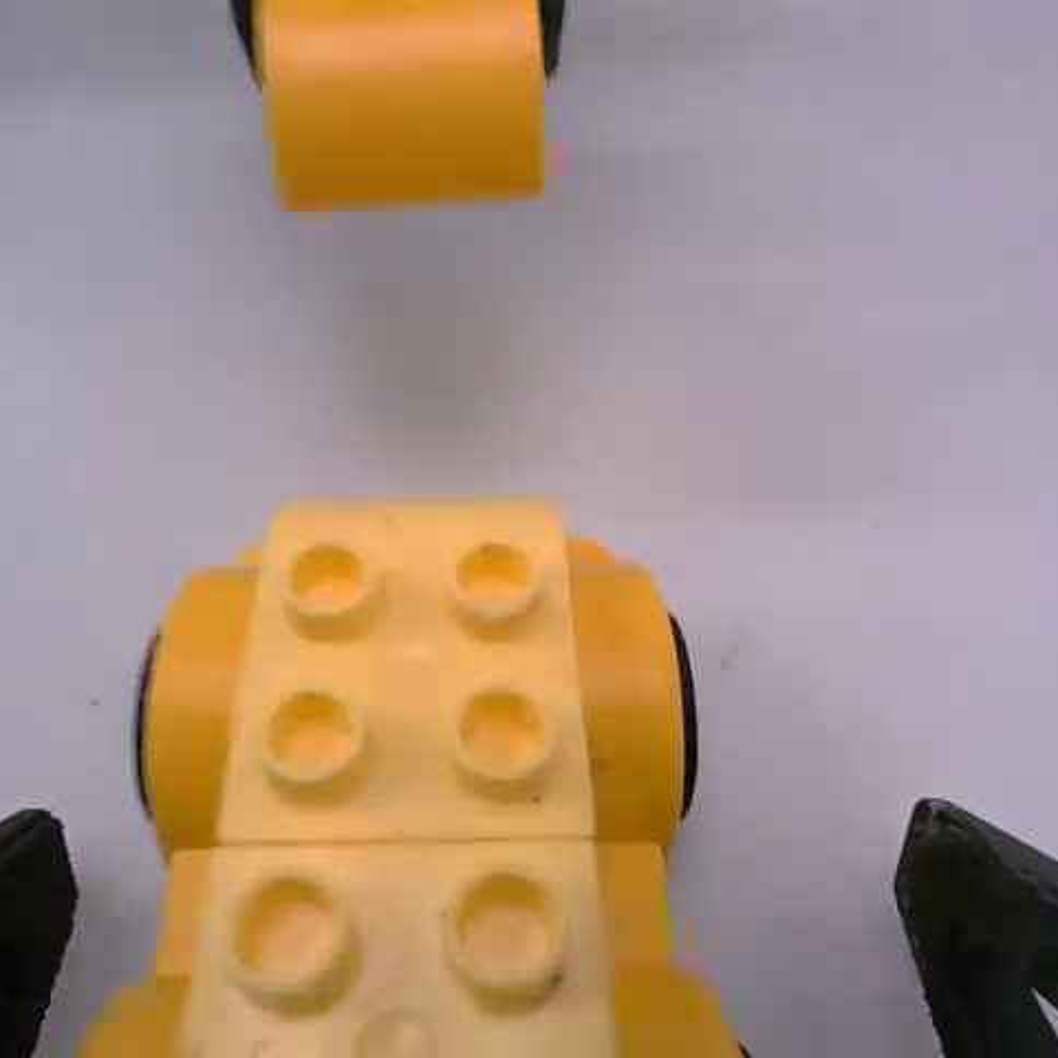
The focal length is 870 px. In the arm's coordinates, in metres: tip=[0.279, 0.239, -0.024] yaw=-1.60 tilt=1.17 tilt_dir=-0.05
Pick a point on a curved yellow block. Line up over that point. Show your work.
Curved yellow block: pixel (402, 100)
Spot straight below the gripper: (482, 856)
Error right in the picture: about -0.010 m
Error up in the picture: about 0.071 m
Picture right, in the arm's axes = (cos(yaw), sin(yaw)) = (cos(-1.60), sin(-1.60)) = (-0.029, -1.000)
Picture up, in the arm's axes = (-sin(yaw), cos(yaw)) = (1.000, -0.029)
Move = error right * picture right + error up * picture up = -0.010 * (-0.029, -1.000) + 0.071 * (1.000, -0.029) = (0.071, 0.008) m
New position = tip + move = (0.279, 0.239) + (0.071, 0.008) = (0.350, 0.247) m
Distance to move = sqrt(0.071^2 + 0.008^2) = 0.071 m
Already lined up (within 0.02 m)? 0.071 >= 0.02, so no
